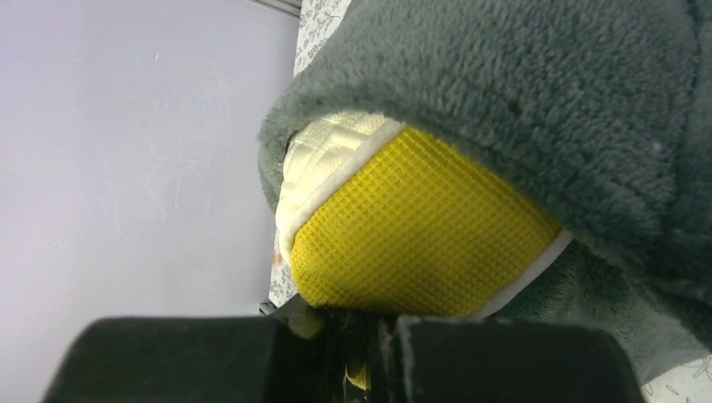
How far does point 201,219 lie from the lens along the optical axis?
2.641 feet

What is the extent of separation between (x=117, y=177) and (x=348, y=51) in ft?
2.565

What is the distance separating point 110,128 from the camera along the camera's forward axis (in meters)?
0.695

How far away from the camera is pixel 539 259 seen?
0.267ft

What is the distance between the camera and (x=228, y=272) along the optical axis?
0.850 metres

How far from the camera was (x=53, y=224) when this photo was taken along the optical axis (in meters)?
0.659

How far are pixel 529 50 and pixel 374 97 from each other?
0.033m

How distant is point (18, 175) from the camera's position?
2.056ft

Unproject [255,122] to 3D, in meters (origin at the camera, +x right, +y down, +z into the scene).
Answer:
(-0.247, -0.189, 0.854)

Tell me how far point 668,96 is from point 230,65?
0.865 m

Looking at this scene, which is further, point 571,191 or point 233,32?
point 233,32

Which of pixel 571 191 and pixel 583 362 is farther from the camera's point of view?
pixel 571 191

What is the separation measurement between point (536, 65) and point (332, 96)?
1.76 inches

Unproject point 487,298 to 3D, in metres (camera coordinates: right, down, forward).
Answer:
(0.029, 0.022, 0.082)

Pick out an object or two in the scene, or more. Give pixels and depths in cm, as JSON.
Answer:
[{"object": "squashy pillow", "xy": [411, 235], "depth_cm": 7.9}]

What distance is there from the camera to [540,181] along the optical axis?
0.243 feet

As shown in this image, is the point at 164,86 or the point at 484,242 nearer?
the point at 484,242

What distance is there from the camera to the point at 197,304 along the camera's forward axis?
81.7 cm
